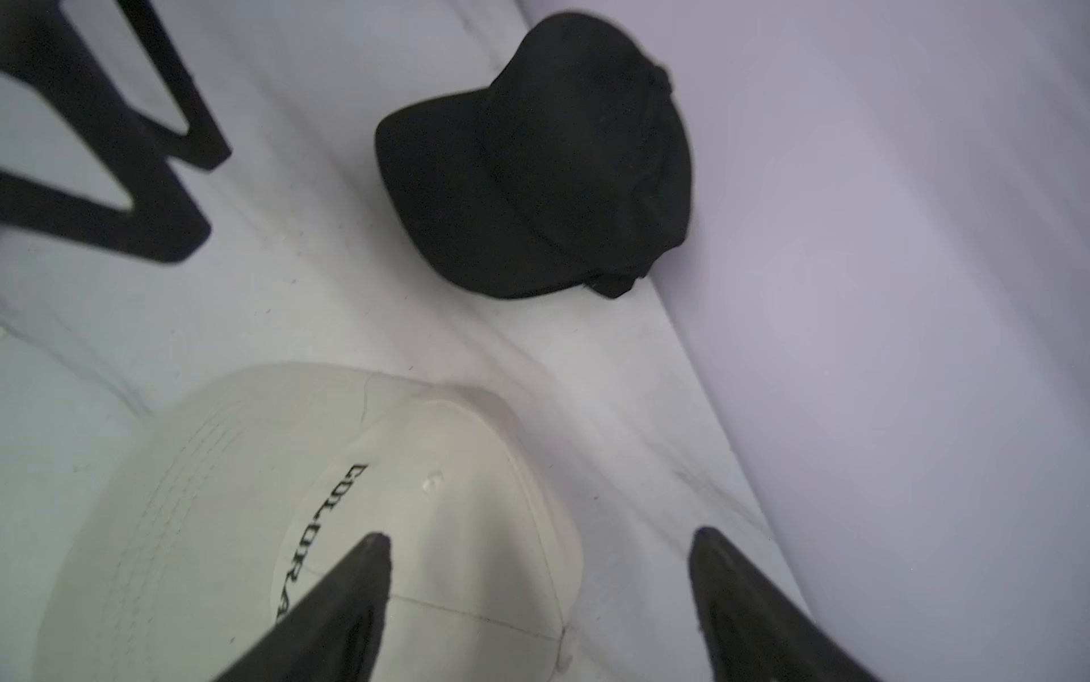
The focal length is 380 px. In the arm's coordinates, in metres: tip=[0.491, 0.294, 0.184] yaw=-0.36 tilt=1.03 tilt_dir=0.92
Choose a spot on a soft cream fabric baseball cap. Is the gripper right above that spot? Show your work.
Soft cream fabric baseball cap: pixel (301, 458)
Going straight down, the gripper lands at: (474, 552)
Error right in the image ≈ -0.073 m
Error up in the image ≈ 0.044 m
Image right, in the arm's axes = (cos(yaw), sin(yaw)) = (cos(-0.36), sin(-0.36)) = (0.936, -0.352)
Image up, in the arm's axes = (-sin(yaw), cos(yaw)) = (0.352, 0.936)
Move = error right × image right + error up × image up = -0.073 × (0.936, -0.352) + 0.044 × (0.352, 0.936) = (-0.053, 0.067) m
Goal = tip + move = (0.491, 0.294) + (-0.053, 0.067) = (0.438, 0.361) m
Length of the move = √((-0.053)² + 0.067²) = 0.085 m
Lined up (within 0.02 m)? 0.085 ≥ 0.02, so no
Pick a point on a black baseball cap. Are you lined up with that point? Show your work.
Black baseball cap: pixel (539, 171)
Going straight down, the gripper lands at: (474, 552)
Error right in the image ≈ 0.031 m
Error up in the image ≈ 0.222 m
Image right, in the arm's axes = (cos(yaw), sin(yaw)) = (cos(-0.36), sin(-0.36)) = (0.936, -0.352)
Image up, in the arm's axes = (-sin(yaw), cos(yaw)) = (0.352, 0.936)
Move = error right × image right + error up × image up = 0.031 × (0.936, -0.352) + 0.222 × (0.352, 0.936) = (0.107, 0.197) m
Goal = tip + move = (0.491, 0.294) + (0.107, 0.197) = (0.598, 0.491) m
Length of the move = √(0.107² + 0.197²) = 0.224 m
Lined up (within 0.02 m)? 0.224 ≥ 0.02, so no
